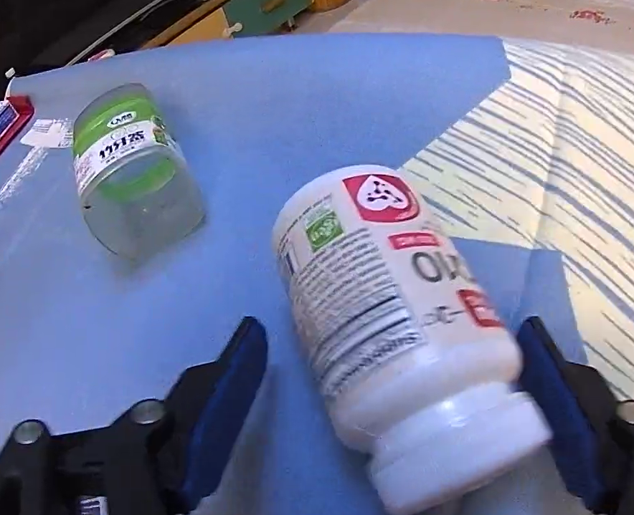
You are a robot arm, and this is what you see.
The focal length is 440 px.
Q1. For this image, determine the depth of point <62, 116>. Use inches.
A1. It's about 12.0 in away.

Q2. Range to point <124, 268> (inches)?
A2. About 7.1 in.

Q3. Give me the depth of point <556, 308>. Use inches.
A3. Somewhere near 4.6 in.

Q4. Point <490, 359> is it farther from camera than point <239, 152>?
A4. No

